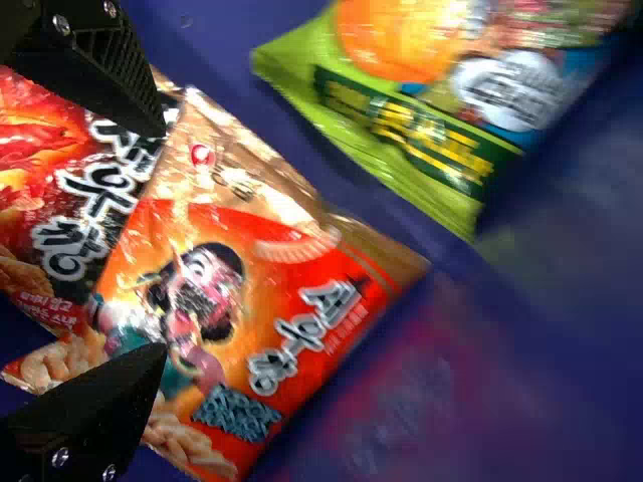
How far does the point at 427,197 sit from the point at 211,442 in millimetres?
186

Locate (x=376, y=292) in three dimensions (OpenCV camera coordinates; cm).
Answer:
(2.9, 3.1, 22.6)

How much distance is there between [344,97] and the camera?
216 mm

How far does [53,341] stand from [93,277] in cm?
6.7

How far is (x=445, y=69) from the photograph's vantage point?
19.2 cm

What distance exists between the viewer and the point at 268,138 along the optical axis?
266 mm

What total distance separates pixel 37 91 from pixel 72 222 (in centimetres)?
7.9

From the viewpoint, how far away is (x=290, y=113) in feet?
0.863

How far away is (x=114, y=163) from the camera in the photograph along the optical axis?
0.237m

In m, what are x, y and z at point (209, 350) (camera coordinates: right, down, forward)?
(-0.063, 0.061, 0.213)

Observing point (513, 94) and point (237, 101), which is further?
point (237, 101)

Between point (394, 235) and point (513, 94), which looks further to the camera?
point (394, 235)

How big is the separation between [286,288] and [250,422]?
83mm

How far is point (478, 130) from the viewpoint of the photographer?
193mm

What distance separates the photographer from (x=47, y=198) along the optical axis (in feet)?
0.778

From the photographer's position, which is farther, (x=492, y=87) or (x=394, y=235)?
(x=394, y=235)

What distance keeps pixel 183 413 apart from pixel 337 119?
7.38 inches

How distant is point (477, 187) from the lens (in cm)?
20.1

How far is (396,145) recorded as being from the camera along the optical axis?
21.4 centimetres

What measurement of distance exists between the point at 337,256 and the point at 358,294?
26mm

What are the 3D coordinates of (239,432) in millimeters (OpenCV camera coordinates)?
(-50, 112, 227)
